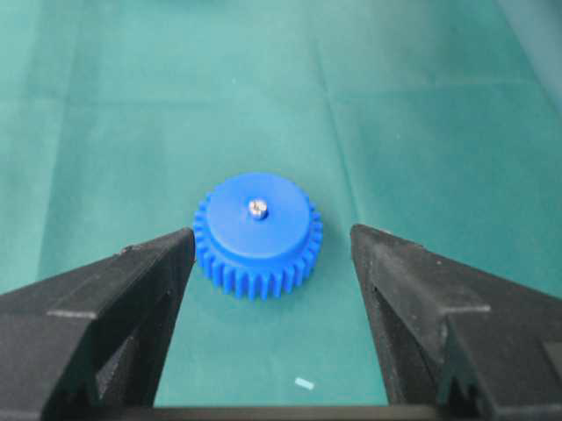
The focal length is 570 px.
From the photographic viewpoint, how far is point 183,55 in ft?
1.824

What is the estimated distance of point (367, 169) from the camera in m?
0.488

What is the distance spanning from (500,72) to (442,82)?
6.7 cm

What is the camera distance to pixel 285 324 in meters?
0.378

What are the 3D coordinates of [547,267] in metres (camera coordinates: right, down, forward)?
(0.205, 0.037, 0.432)

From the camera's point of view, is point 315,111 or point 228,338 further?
point 315,111

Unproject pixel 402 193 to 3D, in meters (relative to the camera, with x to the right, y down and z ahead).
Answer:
(0.103, -0.021, 0.469)

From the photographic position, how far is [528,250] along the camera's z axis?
438 mm

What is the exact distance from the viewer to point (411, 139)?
514mm

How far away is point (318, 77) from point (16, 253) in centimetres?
32.0

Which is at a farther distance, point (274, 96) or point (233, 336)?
point (274, 96)

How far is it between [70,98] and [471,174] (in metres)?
0.361

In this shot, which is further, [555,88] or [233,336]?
[555,88]

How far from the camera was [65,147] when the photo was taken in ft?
1.560

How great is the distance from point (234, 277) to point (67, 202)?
0.154 meters

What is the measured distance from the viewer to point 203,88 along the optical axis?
1.773 feet

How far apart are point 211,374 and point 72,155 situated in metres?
0.228

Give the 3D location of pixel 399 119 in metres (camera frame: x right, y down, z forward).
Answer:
(0.114, -0.092, 0.529)

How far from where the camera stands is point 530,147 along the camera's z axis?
518 mm

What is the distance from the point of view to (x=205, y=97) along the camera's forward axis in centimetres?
53.3

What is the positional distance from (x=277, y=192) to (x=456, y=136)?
0.706ft
